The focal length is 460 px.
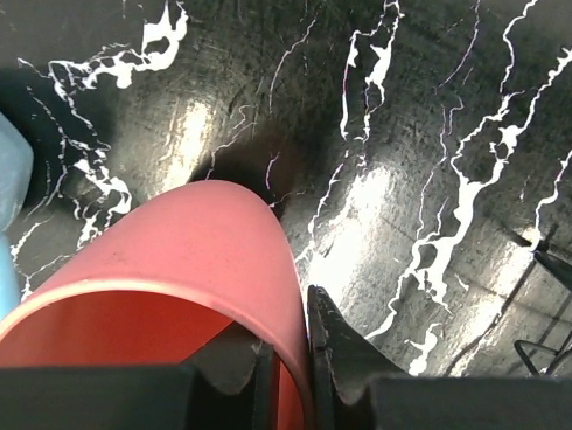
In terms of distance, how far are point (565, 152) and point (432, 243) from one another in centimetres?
7.0

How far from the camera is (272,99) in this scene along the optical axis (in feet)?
0.648

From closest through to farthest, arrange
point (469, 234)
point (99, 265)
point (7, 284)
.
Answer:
point (99, 265) < point (7, 284) < point (469, 234)

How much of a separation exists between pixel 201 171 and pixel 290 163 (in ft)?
0.132

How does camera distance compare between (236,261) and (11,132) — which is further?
(11,132)

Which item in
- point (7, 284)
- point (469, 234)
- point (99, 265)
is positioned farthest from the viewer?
point (469, 234)

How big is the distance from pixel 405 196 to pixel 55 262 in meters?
0.172

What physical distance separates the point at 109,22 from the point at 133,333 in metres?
0.128

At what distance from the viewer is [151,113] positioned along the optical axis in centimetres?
20.2

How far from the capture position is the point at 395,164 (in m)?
0.203

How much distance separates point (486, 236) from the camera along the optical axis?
0.211 metres

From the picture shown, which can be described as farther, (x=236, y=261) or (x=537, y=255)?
(x=537, y=255)

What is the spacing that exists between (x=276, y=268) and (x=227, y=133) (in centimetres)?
9.8

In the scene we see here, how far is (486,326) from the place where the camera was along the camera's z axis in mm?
225

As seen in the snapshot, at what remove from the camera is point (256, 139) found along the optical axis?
203mm

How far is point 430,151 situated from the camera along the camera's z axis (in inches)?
7.89

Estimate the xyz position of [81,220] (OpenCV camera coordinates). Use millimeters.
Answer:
(-97, 3, 219)

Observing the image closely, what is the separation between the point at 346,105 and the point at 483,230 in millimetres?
87

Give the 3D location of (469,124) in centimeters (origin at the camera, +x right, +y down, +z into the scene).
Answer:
(8.0, -3.9, 19.6)

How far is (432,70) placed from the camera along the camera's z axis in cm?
19.0

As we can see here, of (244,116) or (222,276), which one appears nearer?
(222,276)

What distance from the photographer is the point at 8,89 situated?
20.2cm

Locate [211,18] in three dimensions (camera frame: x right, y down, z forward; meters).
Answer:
(-0.030, -0.080, 0.189)
